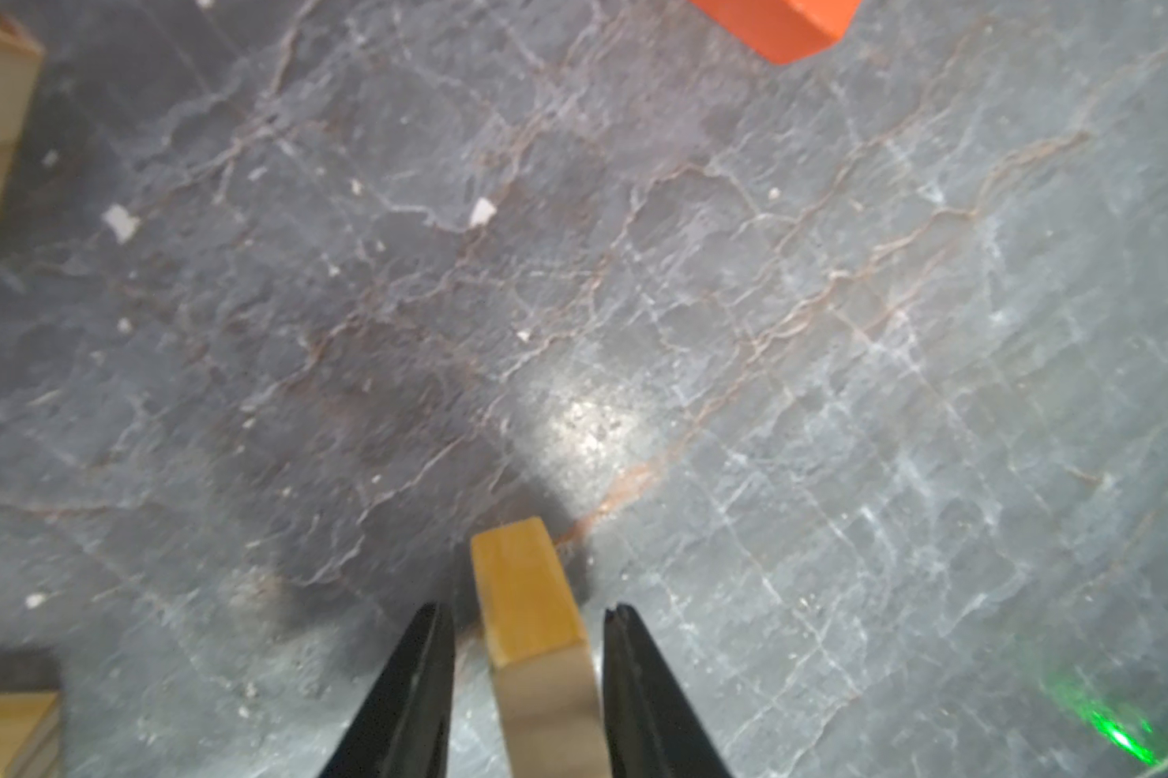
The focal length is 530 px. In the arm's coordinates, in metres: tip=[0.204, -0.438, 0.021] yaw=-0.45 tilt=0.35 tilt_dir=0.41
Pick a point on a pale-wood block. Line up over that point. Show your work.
Pale-wood block: at (522, 573)
Where the gripper would land: (523, 636)
Error right in the image ≈ -0.001 m
Error up in the image ≈ 0.014 m
Image right, in the arm's axes = (cos(yaw), sin(yaw)) = (cos(-0.45), sin(-0.45)) = (0.900, -0.435)
Image up, in the arm's axes = (-sin(yaw), cos(yaw)) = (0.435, 0.900)
Move = error right · image right + error up · image up = -0.001 · (0.900, -0.435) + 0.014 · (0.435, 0.900) = (0.005, 0.013) m
Target = tip + move = (0.204, -0.438) + (0.005, 0.013) = (0.209, -0.425) m
Distance to move = √(0.005² + 0.013²) = 0.014 m
Lined up before moving (within 0.02 m)? 0.014 < 0.02, so yes
